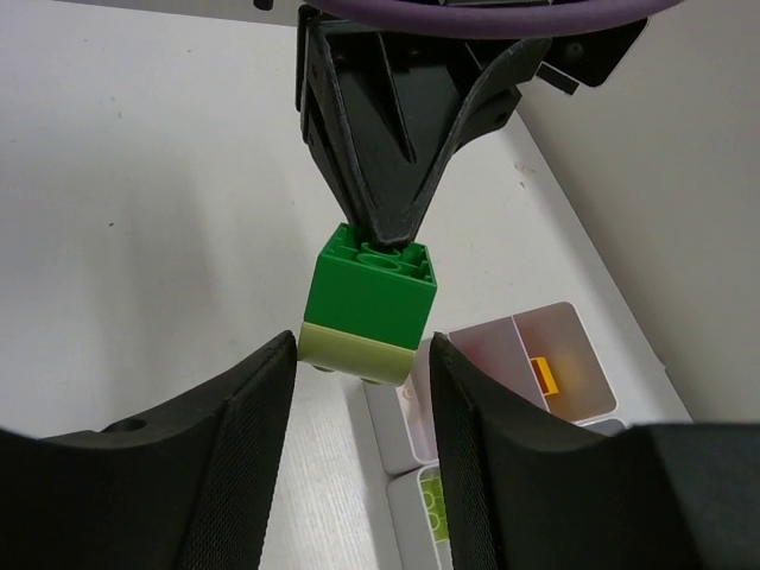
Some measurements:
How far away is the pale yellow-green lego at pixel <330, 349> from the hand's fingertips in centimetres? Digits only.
2.2
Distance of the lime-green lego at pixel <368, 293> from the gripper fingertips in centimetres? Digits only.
3.0
